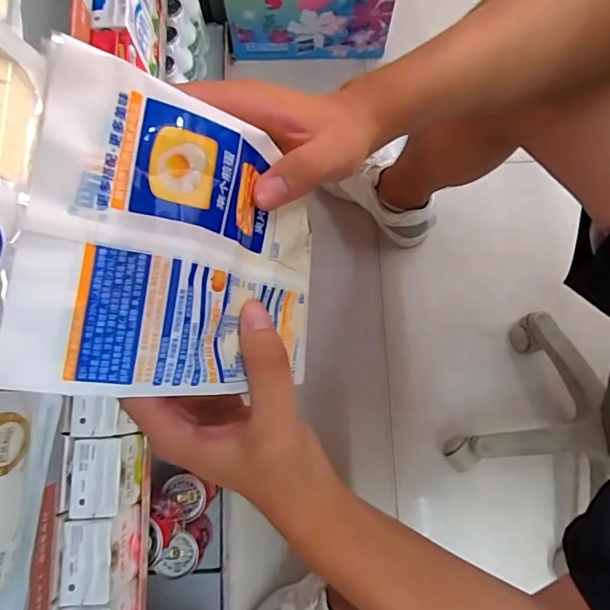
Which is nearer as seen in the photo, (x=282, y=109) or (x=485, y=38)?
(x=282, y=109)

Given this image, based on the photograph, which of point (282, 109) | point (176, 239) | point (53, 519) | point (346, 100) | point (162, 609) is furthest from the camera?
point (162, 609)

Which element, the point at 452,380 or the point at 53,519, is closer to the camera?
the point at 53,519

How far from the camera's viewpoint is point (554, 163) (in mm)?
441

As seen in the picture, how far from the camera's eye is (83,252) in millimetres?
166

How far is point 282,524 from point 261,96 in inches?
8.96

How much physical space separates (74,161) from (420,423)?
0.783 m

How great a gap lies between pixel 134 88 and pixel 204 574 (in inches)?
27.03

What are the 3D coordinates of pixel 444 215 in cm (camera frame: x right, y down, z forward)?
(25.6, -16.4, 85.9)

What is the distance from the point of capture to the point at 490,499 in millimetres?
802

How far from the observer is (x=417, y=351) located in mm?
855

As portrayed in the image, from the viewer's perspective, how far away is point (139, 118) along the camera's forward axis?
0.173 m

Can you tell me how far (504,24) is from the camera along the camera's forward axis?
286 millimetres

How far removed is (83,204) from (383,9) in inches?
34.98

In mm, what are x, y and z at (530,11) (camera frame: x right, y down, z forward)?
(138, -181, 287)

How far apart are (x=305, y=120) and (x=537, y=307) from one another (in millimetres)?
750

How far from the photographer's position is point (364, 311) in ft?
2.817

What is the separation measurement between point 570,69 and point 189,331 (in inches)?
11.68

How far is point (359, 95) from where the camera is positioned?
28.9 cm

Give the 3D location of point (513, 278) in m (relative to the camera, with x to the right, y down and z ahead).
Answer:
(0.386, -0.048, 0.870)

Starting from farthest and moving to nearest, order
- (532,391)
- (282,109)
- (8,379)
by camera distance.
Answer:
(532,391)
(282,109)
(8,379)

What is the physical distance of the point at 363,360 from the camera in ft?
2.840

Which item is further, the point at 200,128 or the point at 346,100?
the point at 346,100
